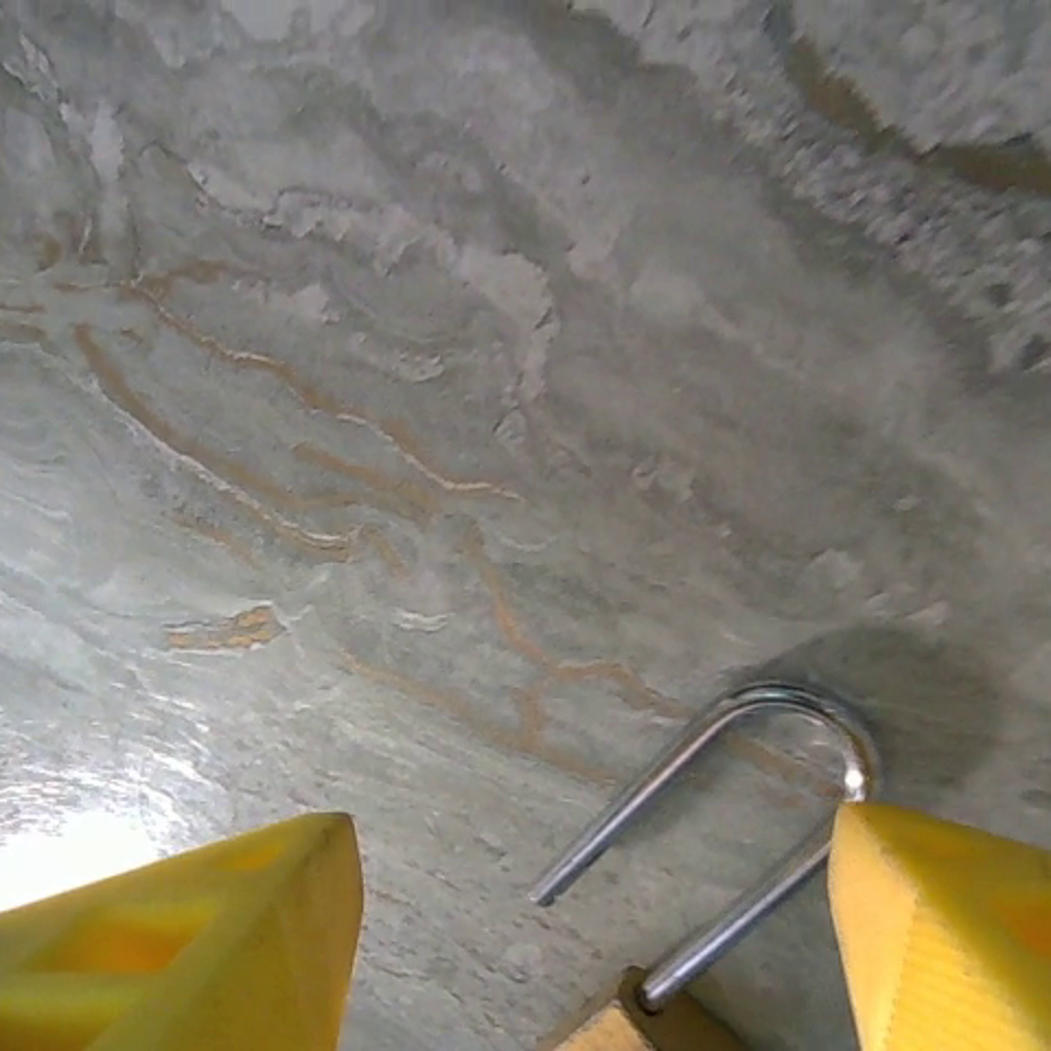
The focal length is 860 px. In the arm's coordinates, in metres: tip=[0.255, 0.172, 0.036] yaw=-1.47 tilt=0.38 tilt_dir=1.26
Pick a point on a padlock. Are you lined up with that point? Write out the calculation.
Padlock: at (640, 1021)
Where the gripper would land: (655, 743)
Error right in the image: about -0.001 m
Error up in the image: about -0.042 m
Image right, in the arm's axes = (cos(yaw), sin(yaw)) = (cos(-1.47), sin(-1.47)) = (0.101, -0.995)
Image up, in the arm's axes = (-sin(yaw), cos(yaw)) = (0.995, 0.101)
Move = error right * image right + error up * image up = -0.001 * (0.101, -0.995) + (-0.042) * (0.995, 0.101) = (-0.042, -0.003) m
Target = tip + move = (0.255, 0.172) + (-0.042, -0.003) = (0.213, 0.169) m
Length of the move = sqrt((-0.042)^2 + (-0.003)^2) = 0.042 m
Lined up (within 0.02 m)? 0.042 >= 0.02, so no
